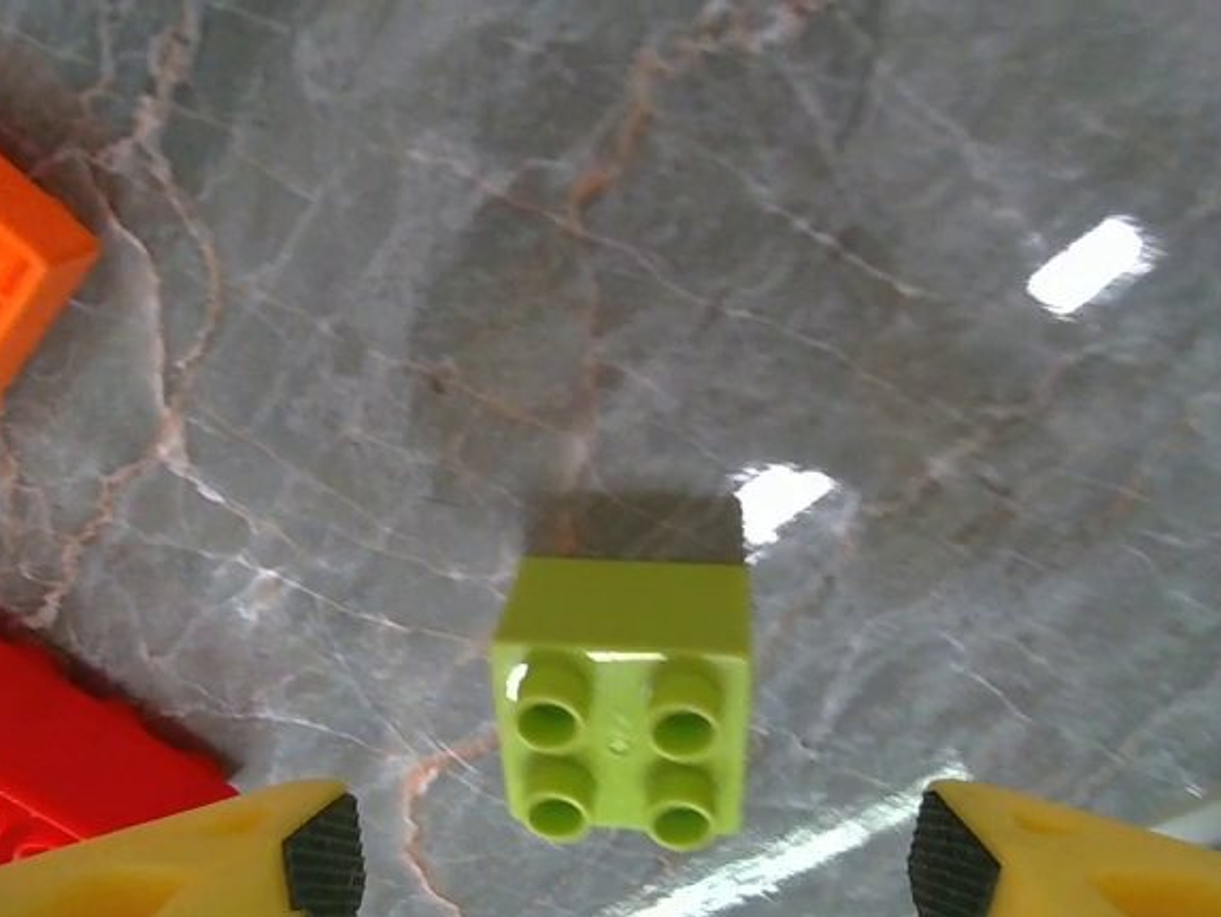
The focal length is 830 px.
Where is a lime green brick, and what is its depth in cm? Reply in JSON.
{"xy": [620, 660], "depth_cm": 9.9}
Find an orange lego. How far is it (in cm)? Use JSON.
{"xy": [15, 254], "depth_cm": 8.8}
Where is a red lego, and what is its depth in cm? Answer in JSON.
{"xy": [49, 764], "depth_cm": 12.2}
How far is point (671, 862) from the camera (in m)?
0.145
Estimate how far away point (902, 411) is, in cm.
10.0
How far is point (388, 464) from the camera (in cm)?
11.0
